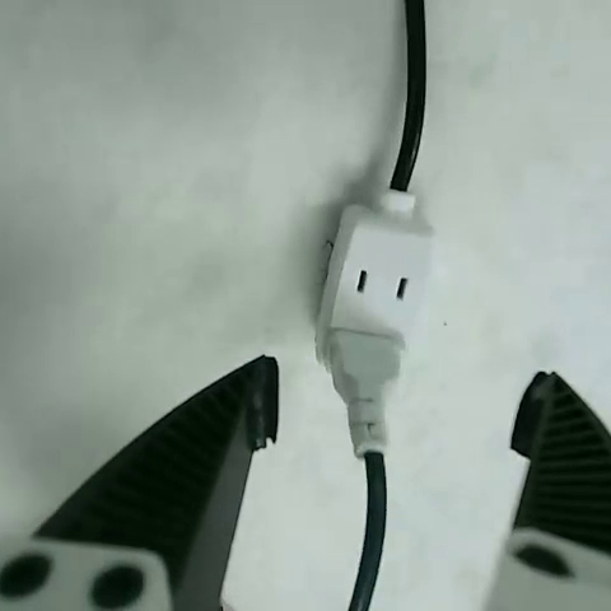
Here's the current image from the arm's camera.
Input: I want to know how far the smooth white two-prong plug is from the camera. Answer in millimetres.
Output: That's 173 mm.
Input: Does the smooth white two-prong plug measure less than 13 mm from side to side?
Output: No.
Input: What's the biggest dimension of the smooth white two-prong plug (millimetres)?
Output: Best guess, 65 mm.
